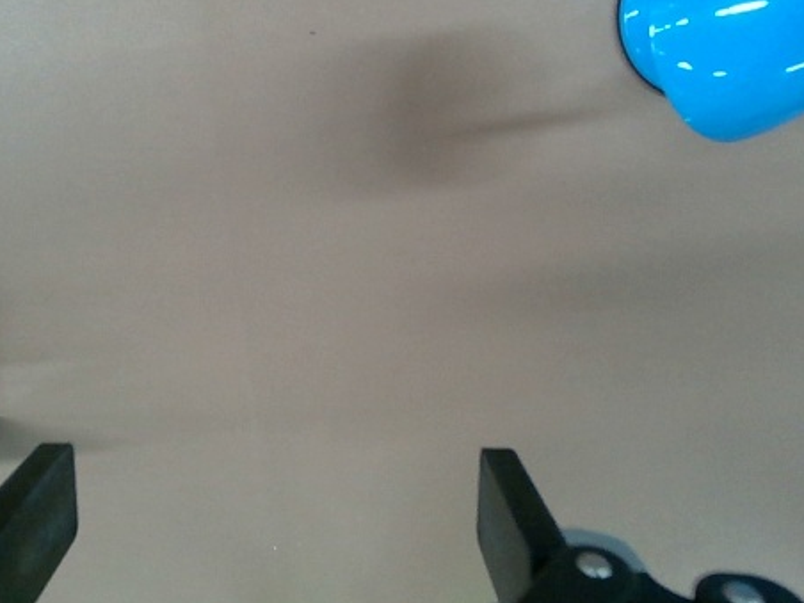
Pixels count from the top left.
end effector approach offset of the blue desk lamp seen at (756, 4) (millimetres): 150
lateral move to align with the blue desk lamp seen at (756, 4) (millimetres; use signs: + is right): +200
the blue desk lamp seen at (756, 4) vert. offset from the tool axis, wrist cam (millimetres; count up as positive): +134
